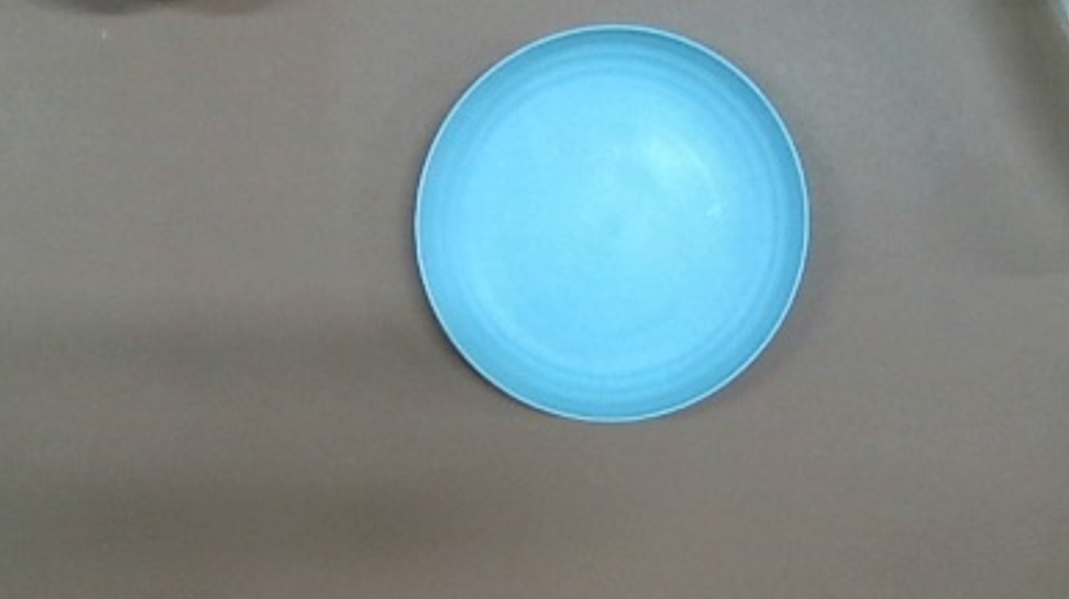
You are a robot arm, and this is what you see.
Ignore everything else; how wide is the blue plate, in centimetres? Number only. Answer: 20.1
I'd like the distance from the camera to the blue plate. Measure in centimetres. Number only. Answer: 55.4
